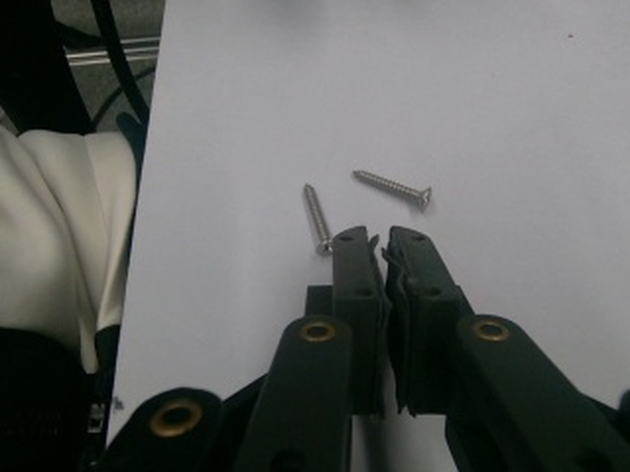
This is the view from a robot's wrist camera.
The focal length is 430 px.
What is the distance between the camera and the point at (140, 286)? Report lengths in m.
The camera is 0.119 m from the point at (140, 286).

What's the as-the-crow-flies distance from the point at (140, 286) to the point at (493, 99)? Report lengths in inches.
It comes to 5.0 in.

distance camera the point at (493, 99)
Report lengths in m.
About 0.143 m.

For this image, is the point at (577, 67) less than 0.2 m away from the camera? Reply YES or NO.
YES.

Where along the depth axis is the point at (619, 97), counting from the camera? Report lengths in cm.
I'd estimate 14.0 cm.

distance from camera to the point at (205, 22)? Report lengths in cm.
The point at (205, 22) sits about 17.0 cm away.

